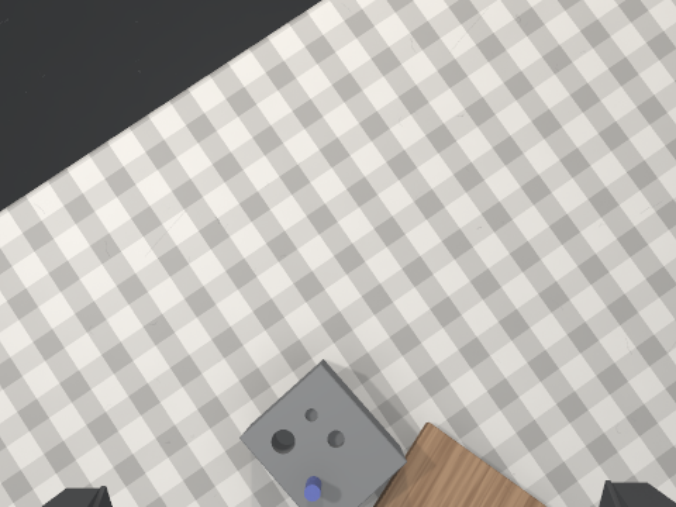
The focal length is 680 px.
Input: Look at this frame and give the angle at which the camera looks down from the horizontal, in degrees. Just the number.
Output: 85
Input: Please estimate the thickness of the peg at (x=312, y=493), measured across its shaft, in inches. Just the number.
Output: 0.3
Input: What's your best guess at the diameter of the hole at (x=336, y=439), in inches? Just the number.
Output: 0.3
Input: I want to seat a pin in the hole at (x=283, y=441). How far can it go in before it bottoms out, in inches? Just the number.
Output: 0.9
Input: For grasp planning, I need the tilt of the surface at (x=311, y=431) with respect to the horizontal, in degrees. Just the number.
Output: 0
